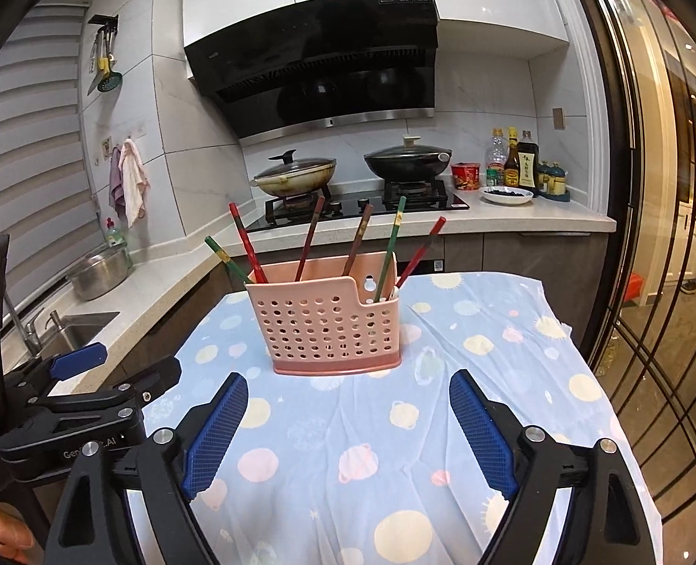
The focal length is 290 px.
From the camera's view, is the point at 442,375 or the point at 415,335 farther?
the point at 415,335

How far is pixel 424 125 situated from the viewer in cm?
112.2

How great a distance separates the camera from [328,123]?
111.9 cm

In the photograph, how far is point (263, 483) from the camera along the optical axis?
9.38 inches

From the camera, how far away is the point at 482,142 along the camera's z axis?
1113mm

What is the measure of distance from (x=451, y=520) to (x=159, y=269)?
946mm

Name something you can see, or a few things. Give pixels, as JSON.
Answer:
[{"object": "sink", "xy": [75, 329]}]

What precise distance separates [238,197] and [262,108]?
1.391ft

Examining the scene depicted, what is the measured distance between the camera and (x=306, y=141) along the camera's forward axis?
1.213 m

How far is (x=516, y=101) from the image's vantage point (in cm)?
98.5

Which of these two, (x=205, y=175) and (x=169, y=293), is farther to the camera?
(x=205, y=175)

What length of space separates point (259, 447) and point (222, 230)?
945mm

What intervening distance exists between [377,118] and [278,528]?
51.62 inches

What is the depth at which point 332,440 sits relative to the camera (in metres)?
0.284

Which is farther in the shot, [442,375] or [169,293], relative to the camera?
[169,293]

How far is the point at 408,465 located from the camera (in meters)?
0.243

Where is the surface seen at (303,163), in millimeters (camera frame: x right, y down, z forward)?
(-157, -427, 971)

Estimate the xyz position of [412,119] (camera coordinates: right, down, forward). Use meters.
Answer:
(0.280, -0.728, 1.115)
